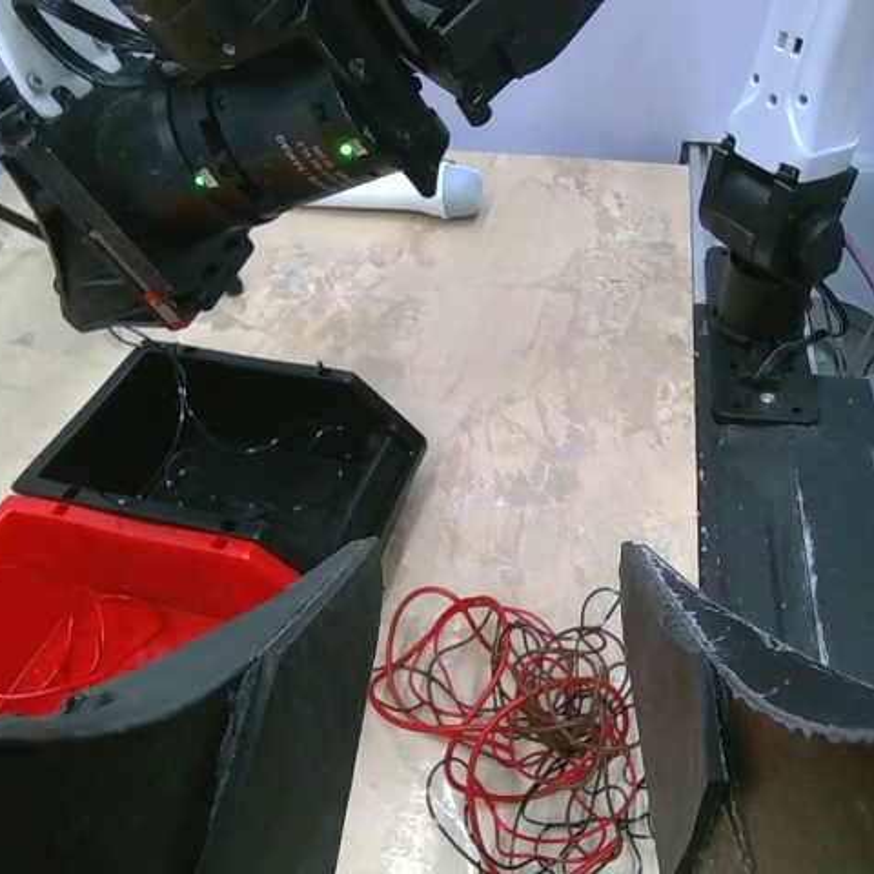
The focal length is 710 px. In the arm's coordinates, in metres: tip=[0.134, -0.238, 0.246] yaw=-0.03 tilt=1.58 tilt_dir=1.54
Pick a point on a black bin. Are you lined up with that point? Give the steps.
Black bin: at (294, 459)
Where the gripper would land, going straight down: (534, 839)
Offset right in the picture ≈ -0.159 m
Offset up in the picture ≈ 0.225 m
Picture right, in the arm's axes = (cos(yaw), sin(yaw)) = (cos(-0.03), sin(-0.03)) = (1.000, -0.030)
Picture up, in the arm's axes = (-sin(yaw), cos(yaw)) = (0.030, 1.000)
Move = offset right · picture right + offset up · picture up = -0.159 · (1.000, -0.030) + 0.225 · (0.030, 1.000) = (-0.152, 0.230) m
New position = tip + move = (0.134, -0.238) + (-0.152, 0.230) = (-0.018, -0.008) m
Distance to move = √((-0.152)² + 0.230²) = 0.276 m
Lined up (within 0.02 m)? 0.276 ≥ 0.02, so no
